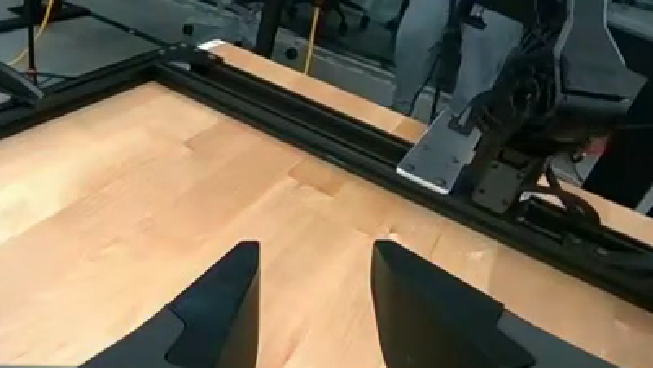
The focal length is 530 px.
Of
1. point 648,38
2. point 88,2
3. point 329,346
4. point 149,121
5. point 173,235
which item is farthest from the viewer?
point 88,2

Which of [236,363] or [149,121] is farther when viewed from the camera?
[149,121]

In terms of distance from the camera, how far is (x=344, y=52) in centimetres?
337.8

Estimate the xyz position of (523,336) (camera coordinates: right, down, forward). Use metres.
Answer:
(0.024, 0.019, 0.070)

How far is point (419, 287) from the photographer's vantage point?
3.31 inches

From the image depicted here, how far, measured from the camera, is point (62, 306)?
0.290 m

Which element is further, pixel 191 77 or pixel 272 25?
pixel 272 25

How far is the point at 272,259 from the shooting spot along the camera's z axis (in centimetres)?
37.3

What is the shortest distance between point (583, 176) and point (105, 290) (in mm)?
728

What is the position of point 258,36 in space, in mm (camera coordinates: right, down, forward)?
(-304, -645, 2271)

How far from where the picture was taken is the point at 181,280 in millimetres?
333

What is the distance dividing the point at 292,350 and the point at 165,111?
0.291 meters

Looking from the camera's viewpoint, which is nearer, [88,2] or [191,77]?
[191,77]

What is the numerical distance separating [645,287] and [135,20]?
3134mm

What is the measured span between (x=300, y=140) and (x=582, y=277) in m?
0.268

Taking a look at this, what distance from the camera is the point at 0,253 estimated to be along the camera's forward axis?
30.7cm

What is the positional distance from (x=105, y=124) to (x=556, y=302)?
40.2 centimetres

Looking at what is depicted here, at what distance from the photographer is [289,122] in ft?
1.726

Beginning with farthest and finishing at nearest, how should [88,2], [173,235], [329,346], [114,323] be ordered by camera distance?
[88,2], [173,235], [329,346], [114,323]

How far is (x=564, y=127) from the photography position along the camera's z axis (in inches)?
16.29

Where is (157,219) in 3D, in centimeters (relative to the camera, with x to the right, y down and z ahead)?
(-12.4, 2.6, 37.5)

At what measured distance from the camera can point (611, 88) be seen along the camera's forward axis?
41.2 centimetres

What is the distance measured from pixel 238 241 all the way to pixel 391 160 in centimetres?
19.7
